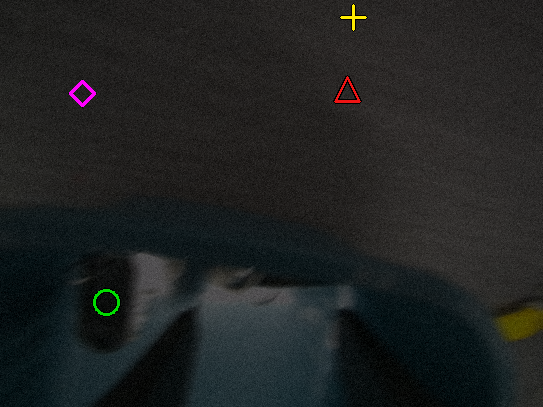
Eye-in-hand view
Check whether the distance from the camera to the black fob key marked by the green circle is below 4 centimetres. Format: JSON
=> {"value": false}
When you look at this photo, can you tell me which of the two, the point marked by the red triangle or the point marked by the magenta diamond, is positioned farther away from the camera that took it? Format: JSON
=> {"value": "point marked by the red triangle"}
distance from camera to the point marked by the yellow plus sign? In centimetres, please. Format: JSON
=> {"value_cm": 9.9}
